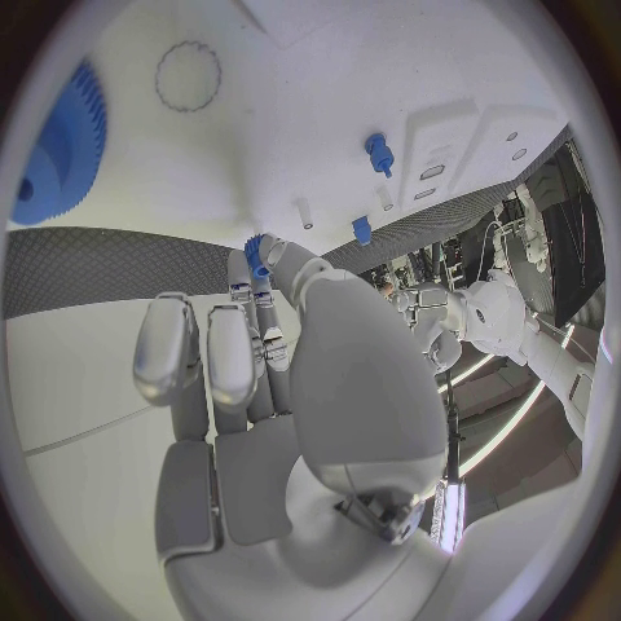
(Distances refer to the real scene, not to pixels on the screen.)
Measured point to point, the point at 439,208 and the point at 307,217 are 25.6 cm apart.
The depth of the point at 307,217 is 12.9 cm.
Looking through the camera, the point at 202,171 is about 7.2 cm away.
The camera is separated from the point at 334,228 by 19.8 cm.
